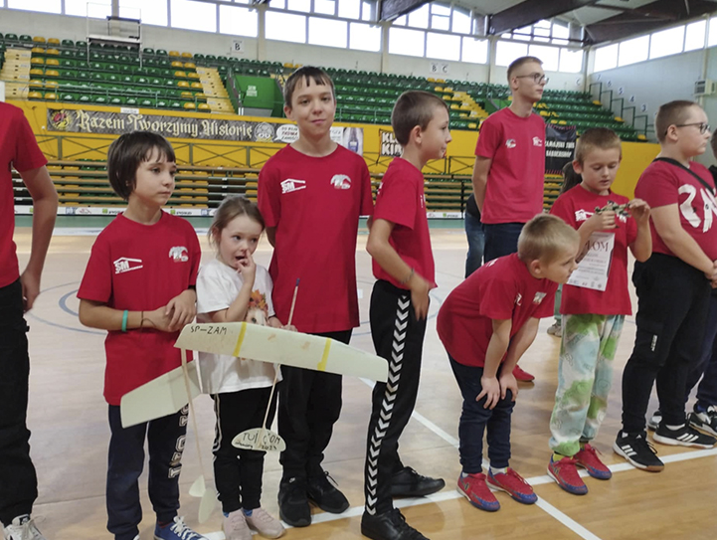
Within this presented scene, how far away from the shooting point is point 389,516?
6.31 feet

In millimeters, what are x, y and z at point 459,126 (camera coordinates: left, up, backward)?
(-2814, 3976, -16605)

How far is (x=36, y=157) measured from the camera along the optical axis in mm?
1768

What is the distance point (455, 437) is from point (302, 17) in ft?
59.8

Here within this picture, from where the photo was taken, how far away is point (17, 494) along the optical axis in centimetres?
174

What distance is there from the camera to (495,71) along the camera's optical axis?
20.8 meters

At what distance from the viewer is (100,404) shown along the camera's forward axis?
117 inches

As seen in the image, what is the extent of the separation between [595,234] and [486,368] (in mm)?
719

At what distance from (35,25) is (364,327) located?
1584 centimetres

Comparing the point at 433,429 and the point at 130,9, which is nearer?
the point at 433,429

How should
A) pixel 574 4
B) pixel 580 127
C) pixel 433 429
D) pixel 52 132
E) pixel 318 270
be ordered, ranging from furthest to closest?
1. pixel 580 127
2. pixel 574 4
3. pixel 52 132
4. pixel 433 429
5. pixel 318 270

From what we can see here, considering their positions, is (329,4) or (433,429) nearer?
(433,429)

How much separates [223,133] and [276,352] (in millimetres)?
12376

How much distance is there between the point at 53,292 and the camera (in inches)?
218

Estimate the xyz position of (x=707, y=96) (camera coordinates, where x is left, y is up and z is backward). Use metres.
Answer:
(-10.20, 5.06, -17.61)

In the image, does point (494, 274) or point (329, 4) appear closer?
point (494, 274)

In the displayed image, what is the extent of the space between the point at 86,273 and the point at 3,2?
17939 millimetres

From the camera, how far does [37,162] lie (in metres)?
1.77

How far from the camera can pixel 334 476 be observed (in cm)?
234

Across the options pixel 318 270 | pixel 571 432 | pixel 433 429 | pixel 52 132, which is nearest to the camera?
pixel 318 270

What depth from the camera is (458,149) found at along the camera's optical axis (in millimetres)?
15869

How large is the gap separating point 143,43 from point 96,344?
1524 centimetres

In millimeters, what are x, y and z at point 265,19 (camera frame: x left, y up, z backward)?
(2831, 7588, -17996)
